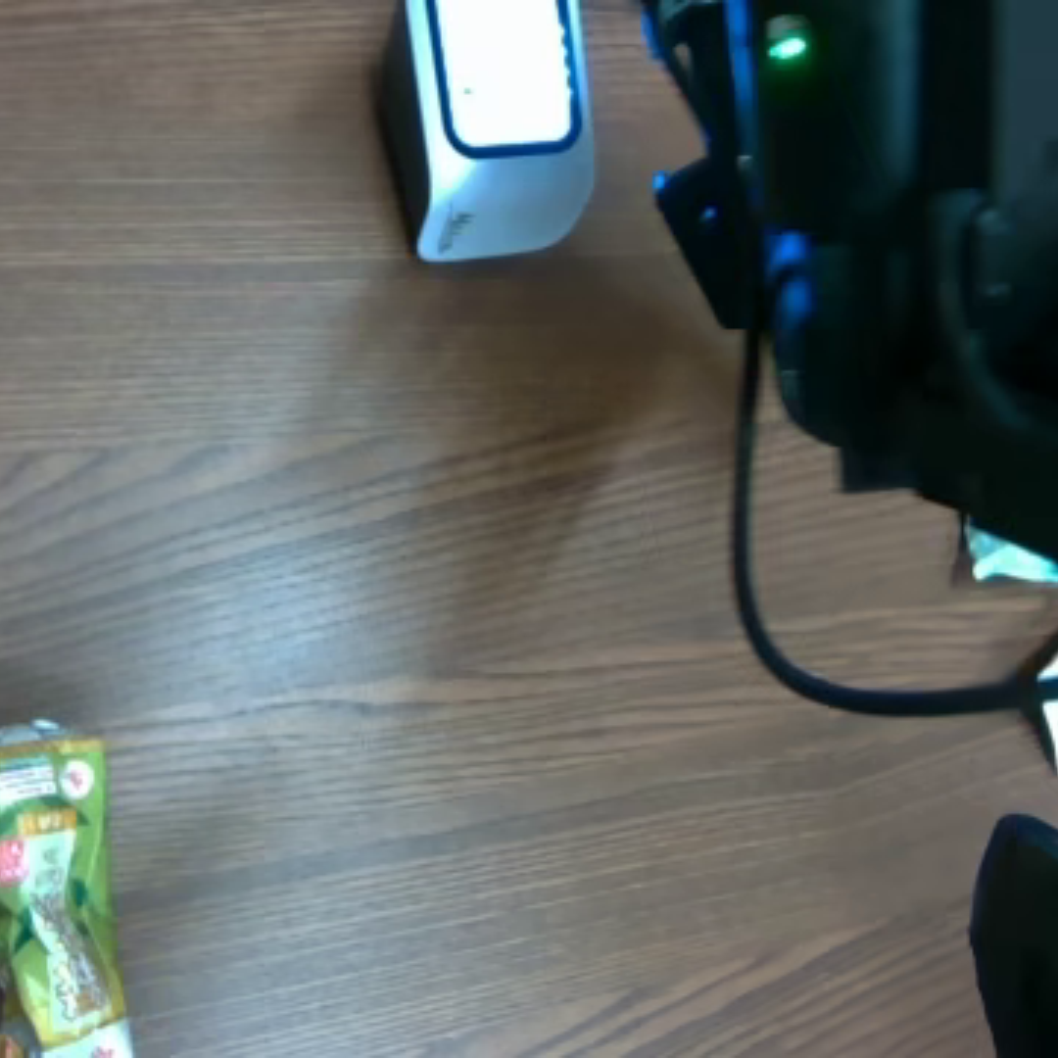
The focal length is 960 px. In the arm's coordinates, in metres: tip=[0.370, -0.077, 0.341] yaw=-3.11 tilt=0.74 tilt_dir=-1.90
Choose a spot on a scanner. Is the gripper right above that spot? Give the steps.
Scanner: at (492, 107)
Where the gripper would land: (203, 777)
Error right in the picture ≈ 0.106 m
Error up in the picture ≈ 0.309 m
Picture right, in the arm's axes = (cos(yaw), sin(yaw)) = (cos(-3.11), sin(-3.11)) = (-1.000, -0.032)
Picture up, in the arm's axes = (-sin(yaw), cos(yaw)) = (0.032, -1.000)
Move = error right · picture right + error up · picture up = 0.106 · (-1.000, -0.032) + 0.309 · (0.032, -1.000) = (-0.096, -0.312) m
Target = tip + move = (0.370, -0.077) + (-0.096, -0.312) = (0.274, -0.389) m
Distance to move = √((-0.096)² + (-0.312)²) = 0.326 m
Lined up (within 0.02 m)? 0.326 ≥ 0.02, so no
